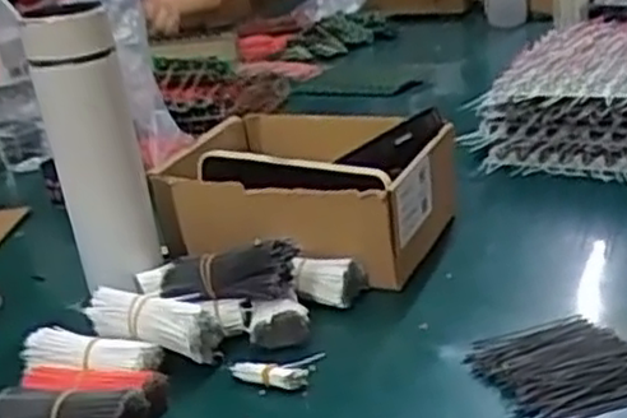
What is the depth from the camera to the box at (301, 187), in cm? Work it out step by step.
Opposite edges: (153, 205), (456, 199)
Physical size across the line of sight ≈ 26.1 cm
Size in the image = √((456 - 153)² + (205 - 199)²) = 303 px
Focal length ≈ 870 px
Depth = focal length × physical size / size in the image = 870 × 26.1 / 303 = 74.9 cm
